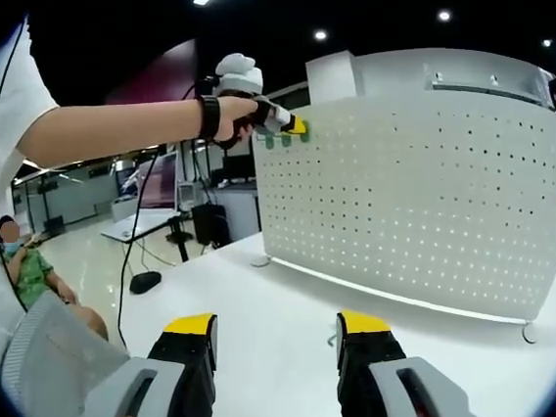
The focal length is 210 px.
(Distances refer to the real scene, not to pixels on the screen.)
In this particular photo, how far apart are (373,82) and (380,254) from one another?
9.213ft

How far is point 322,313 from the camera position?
330 mm

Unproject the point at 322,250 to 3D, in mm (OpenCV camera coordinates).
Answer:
(97, 90, 436)

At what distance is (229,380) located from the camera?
20.1 centimetres

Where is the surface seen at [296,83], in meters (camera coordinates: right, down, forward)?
(0.344, -2.372, 3.405)

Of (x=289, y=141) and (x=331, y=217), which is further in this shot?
(x=289, y=141)

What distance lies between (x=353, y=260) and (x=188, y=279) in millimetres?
404

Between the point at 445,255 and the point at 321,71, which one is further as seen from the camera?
the point at 321,71

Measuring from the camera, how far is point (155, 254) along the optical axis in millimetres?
2487

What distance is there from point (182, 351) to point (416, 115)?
372 mm

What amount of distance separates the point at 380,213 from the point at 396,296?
0.173 meters

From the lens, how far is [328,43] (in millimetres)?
2272

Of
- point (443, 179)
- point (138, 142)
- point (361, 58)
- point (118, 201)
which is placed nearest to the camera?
point (138, 142)

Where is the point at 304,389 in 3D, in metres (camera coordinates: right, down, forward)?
(0.034, 0.224, 0.183)

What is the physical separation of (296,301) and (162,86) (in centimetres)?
79.5

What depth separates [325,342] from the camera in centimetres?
26.3

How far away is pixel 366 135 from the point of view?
31.4 centimetres

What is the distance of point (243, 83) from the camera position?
26.8 centimetres

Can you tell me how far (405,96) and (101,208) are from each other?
6.459m

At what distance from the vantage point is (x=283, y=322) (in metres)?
0.319

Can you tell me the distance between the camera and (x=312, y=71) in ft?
8.205

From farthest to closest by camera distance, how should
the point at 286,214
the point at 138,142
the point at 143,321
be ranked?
the point at 286,214, the point at 143,321, the point at 138,142

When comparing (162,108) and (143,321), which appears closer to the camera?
(162,108)
